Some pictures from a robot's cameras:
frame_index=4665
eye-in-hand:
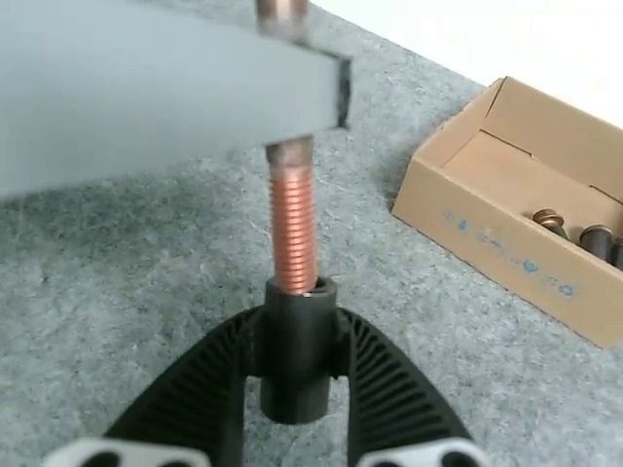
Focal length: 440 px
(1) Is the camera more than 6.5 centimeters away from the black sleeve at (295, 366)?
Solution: Yes.
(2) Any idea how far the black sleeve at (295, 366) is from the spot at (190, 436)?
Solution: 3.9 centimeters.
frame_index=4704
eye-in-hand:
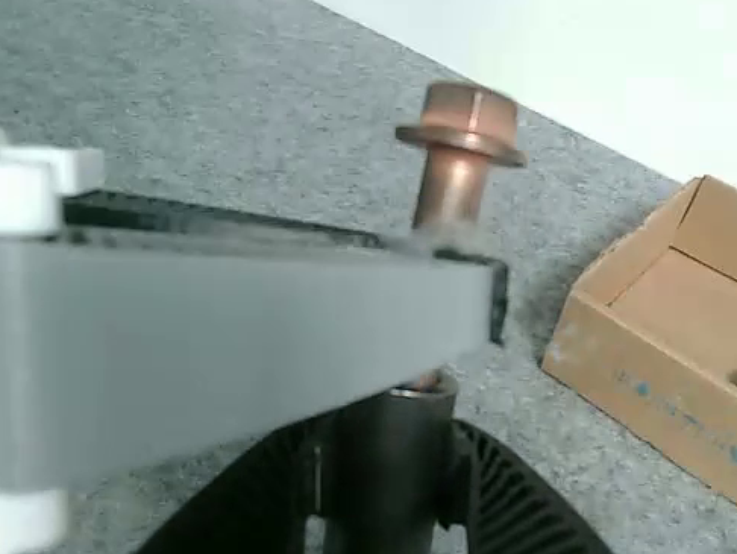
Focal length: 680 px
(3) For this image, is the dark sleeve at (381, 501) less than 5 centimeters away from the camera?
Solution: No.
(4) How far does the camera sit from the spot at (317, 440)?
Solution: 11.6 centimeters.
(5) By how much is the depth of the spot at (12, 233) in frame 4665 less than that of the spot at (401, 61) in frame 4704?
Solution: 31.5 centimeters.
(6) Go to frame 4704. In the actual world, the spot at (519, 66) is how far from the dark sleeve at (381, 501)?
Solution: 46.6 centimeters.
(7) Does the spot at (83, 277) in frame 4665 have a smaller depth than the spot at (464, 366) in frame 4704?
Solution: Yes.
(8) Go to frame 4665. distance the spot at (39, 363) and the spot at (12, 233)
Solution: 8.5 centimeters.
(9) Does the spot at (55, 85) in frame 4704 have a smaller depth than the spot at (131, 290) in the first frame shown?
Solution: No.
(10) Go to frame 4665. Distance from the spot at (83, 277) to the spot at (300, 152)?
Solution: 18.4 centimeters.
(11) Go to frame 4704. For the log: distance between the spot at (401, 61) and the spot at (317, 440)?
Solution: 49.1 centimeters.
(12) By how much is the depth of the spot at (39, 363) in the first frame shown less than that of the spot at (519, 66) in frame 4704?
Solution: 31.6 centimeters.
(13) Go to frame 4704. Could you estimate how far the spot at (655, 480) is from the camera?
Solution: 27.5 centimeters.
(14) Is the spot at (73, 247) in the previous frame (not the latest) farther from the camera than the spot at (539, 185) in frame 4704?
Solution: No.
